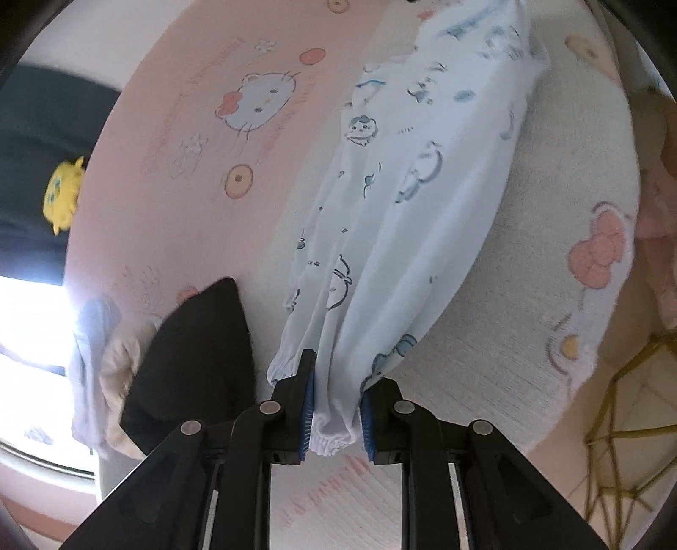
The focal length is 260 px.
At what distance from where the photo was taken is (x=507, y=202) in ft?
0.508

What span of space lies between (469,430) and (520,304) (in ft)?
0.381

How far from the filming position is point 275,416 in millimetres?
69

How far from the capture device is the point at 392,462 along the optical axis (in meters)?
0.063

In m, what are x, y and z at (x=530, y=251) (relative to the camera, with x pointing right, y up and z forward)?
(0.130, 0.023, 0.139)

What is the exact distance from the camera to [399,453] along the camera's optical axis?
0.202ft

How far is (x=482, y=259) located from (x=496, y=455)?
14.6 centimetres

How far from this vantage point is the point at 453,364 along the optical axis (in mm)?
165

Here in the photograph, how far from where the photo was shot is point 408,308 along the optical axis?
9.7cm

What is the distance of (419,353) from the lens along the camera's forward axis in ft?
0.614

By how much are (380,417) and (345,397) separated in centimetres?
2.5

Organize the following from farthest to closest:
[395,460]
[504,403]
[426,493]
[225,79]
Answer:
1. [225,79]
2. [504,403]
3. [395,460]
4. [426,493]

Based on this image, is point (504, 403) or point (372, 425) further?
point (504, 403)

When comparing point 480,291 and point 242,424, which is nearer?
point 242,424

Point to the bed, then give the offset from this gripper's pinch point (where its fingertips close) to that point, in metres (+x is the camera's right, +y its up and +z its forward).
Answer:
(529, 262), offset (0.129, 0.051, 0.008)

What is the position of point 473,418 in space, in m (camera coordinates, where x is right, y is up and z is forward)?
(0.093, -0.090, 0.143)

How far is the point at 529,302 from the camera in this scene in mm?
134

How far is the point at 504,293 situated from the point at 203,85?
1.929 ft
